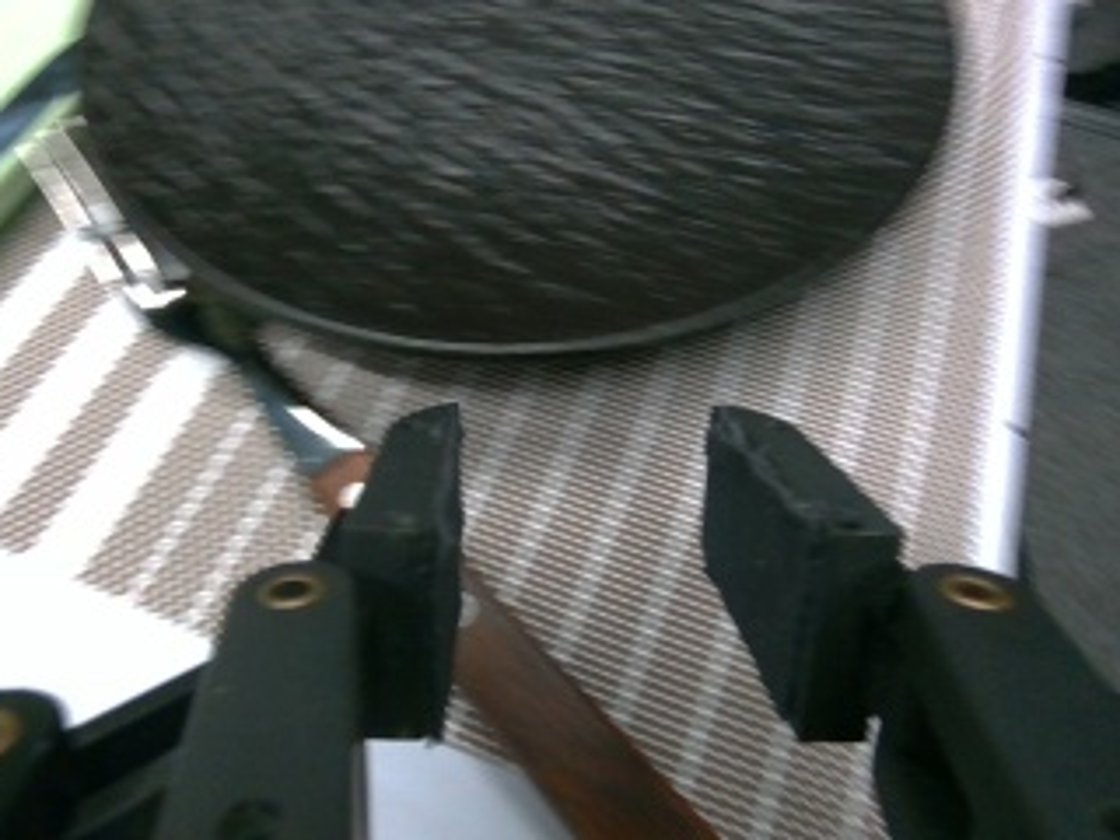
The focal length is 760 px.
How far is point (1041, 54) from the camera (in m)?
0.21
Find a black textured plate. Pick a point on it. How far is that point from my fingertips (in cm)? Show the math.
Where the fingertips would meet: at (580, 462), depth ≈ 11.2 cm
Black textured plate: at (453, 176), depth ≈ 17.1 cm
Ahead = object depth − fingertip depth = 17.1 − 11.2 = 5.9 cm
Right of the fingertips ≈ -2.4 cm
Down from the fingertips ≈ -6.1 cm
Total distance = √(ahead² + right² + down²) = √(5.9² + (-2.4)² + (-6.1)²) = 8.8 cm
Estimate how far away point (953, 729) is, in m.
0.06
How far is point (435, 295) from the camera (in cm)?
14.4
